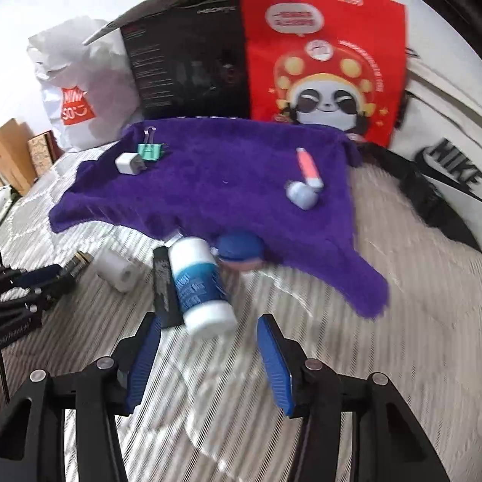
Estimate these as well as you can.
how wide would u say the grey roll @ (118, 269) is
Approximately 1.0 inches.
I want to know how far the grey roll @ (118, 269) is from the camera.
Approximately 7.5 inches.
